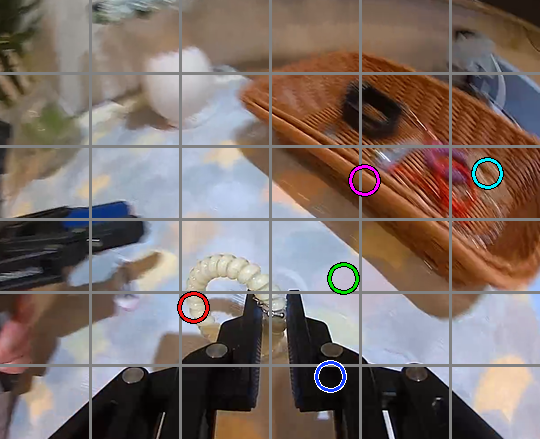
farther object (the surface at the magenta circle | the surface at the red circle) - the surface at the magenta circle
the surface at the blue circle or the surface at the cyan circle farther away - the surface at the cyan circle
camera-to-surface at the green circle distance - 18.6cm
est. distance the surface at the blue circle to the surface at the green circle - 12.0cm
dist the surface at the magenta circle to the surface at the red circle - 12.6cm
